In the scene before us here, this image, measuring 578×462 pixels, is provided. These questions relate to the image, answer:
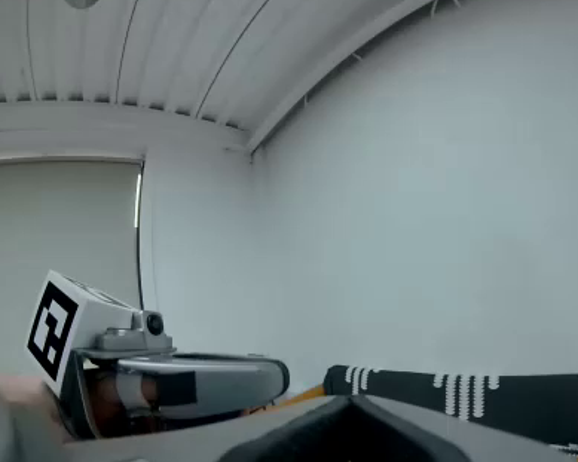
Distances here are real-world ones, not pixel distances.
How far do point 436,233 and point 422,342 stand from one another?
546 mm

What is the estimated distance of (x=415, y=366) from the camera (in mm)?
865

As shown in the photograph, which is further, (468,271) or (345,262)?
(345,262)

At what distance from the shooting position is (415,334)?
2.950 ft

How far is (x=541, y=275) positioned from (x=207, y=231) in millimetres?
2161

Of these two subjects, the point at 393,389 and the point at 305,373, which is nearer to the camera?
the point at 393,389

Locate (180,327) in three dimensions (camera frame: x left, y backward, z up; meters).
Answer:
(0.836, -1.562, -0.666)

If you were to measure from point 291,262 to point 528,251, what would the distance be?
1.556 meters

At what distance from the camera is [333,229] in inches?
57.86

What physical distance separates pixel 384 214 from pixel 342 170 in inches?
18.32

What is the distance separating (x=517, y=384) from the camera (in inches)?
16.92

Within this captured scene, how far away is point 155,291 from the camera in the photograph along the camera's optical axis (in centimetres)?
156.7

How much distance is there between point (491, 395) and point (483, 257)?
1.977 ft

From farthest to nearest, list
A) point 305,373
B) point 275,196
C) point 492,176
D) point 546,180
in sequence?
point 275,196 → point 305,373 → point 492,176 → point 546,180

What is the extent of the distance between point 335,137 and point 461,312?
1380 mm

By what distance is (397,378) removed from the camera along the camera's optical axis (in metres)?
0.887

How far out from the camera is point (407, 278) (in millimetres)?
987

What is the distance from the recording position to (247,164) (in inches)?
93.29

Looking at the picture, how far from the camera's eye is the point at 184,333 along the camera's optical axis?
1.558m

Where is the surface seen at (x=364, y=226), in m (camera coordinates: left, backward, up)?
(-0.433, -1.261, 0.036)

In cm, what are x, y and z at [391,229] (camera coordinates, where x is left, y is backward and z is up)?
(-53.3, -110.8, 2.4)

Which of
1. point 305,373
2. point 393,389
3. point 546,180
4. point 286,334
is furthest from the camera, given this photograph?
point 286,334
